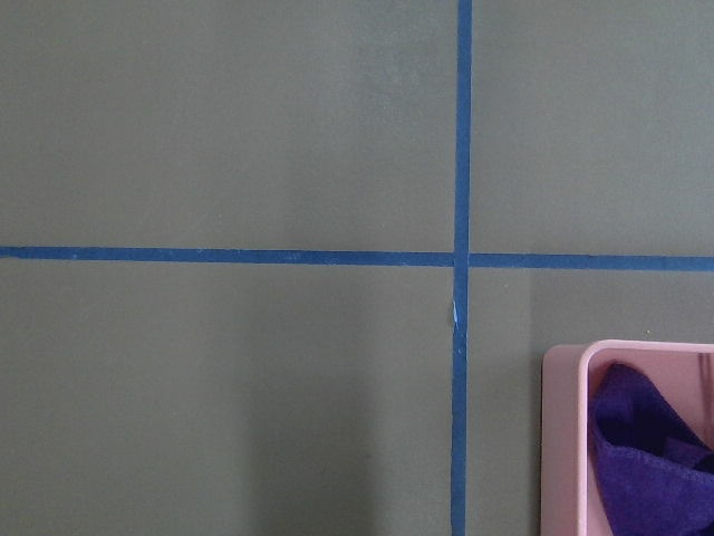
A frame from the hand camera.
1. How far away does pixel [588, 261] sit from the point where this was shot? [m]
It's 0.363 metres away.
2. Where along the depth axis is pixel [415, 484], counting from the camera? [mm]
361 millimetres or so.
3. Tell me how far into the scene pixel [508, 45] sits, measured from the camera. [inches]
Pixel [508, 45] sits about 14.9 inches away.
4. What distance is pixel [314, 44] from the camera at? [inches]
Maybe 15.4 inches.
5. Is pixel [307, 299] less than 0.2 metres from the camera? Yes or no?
No.
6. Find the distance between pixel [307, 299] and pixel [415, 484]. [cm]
15.0 centimetres or so.
